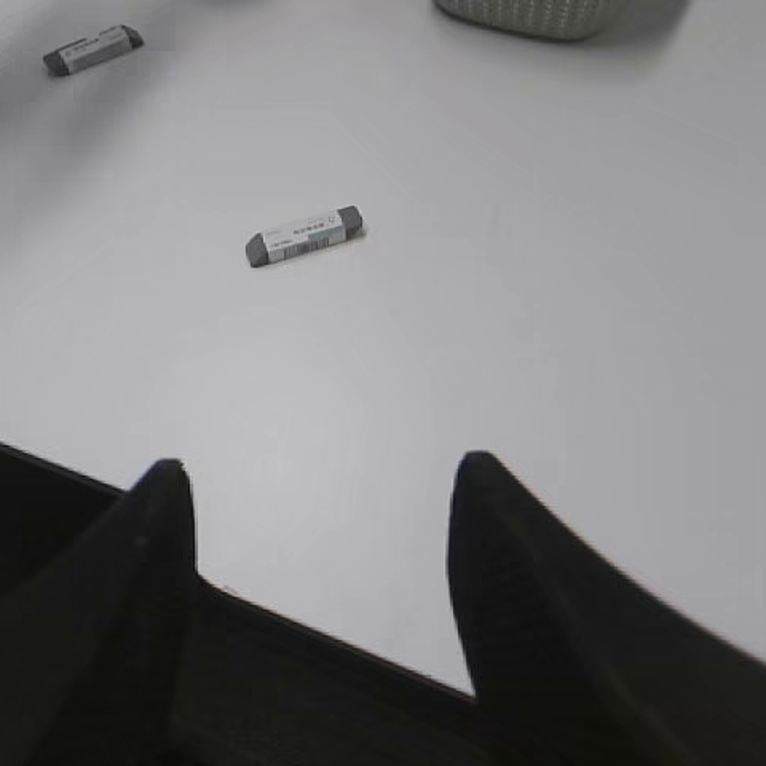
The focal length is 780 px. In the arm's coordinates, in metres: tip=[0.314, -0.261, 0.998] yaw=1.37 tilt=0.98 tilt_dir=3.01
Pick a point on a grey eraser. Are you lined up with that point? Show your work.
Grey eraser: at (256, 248)
Going straight down, the gripper lands at: (373, 710)
Error right in the picture ≈ -0.051 m
Error up in the picture ≈ 0.225 m
Picture right, in the arm's axes = (cos(yaw), sin(yaw)) = (cos(1.37), sin(1.37)) = (0.199, 0.980)
Picture up, in the arm's axes = (-sin(yaw), cos(yaw)) = (-0.980, 0.199)
Move = error right × picture right + error up × picture up = -0.051 × (0.199, 0.980) + 0.225 × (-0.980, 0.199) = (-0.231, -0.005) m
New position = tip + move = (0.314, -0.261) + (-0.231, -0.005) = (0.083, -0.266) m
Length of the move = √((-0.231)² + (-0.005)²) = 0.231 m
Lined up (within 0.02 m)? 0.231 ≥ 0.02, so no
